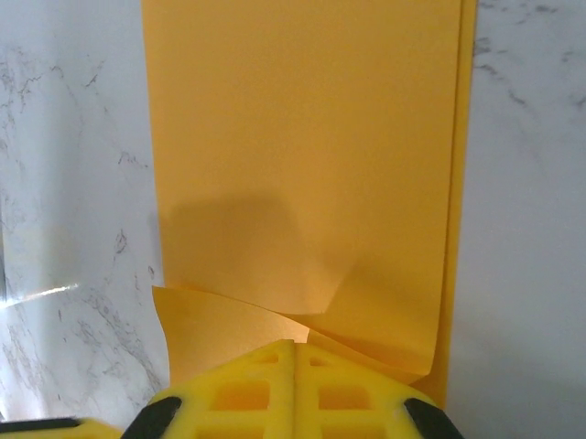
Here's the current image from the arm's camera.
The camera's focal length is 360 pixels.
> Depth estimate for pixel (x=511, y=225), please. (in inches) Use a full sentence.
In this image, the depth of pixel (x=511, y=225) is roughly 2.3 inches.
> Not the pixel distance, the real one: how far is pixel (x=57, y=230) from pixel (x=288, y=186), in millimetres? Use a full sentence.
The vector from pixel (x=57, y=230) to pixel (x=288, y=186) has a length of 186 millimetres.
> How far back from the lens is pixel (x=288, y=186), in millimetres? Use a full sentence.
From the viewpoint of this photo, pixel (x=288, y=186) is 89 millimetres away.
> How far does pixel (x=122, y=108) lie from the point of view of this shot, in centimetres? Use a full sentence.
Pixel (x=122, y=108) has a depth from the camera of 14.0 centimetres.
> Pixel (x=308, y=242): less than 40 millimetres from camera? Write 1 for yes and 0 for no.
0
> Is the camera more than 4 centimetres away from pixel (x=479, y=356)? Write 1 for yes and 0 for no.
1
